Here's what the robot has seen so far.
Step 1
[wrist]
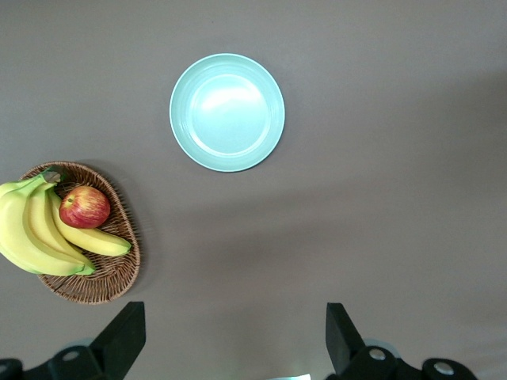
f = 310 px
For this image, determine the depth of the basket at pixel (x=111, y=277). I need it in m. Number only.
0.599
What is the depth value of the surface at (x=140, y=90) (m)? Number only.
0.538
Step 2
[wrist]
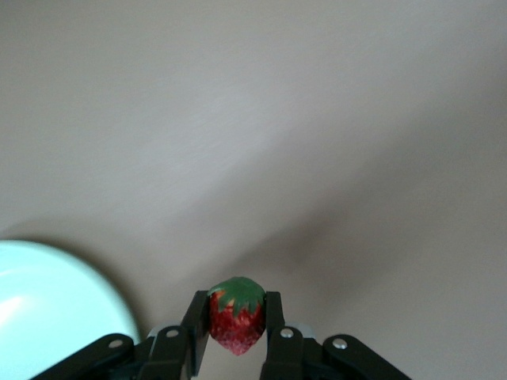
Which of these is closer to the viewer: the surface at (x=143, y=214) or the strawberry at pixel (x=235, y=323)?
strawberry at pixel (x=235, y=323)
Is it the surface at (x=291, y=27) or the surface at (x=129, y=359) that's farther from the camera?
surface at (x=291, y=27)
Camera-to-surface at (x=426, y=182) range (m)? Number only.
0.261
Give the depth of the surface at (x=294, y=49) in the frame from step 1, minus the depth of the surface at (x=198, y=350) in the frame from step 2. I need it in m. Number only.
0.396
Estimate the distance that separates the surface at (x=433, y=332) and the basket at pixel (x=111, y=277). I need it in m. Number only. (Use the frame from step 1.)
0.666
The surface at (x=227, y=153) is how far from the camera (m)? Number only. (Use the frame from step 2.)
0.257
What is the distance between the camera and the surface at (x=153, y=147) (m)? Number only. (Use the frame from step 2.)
0.256
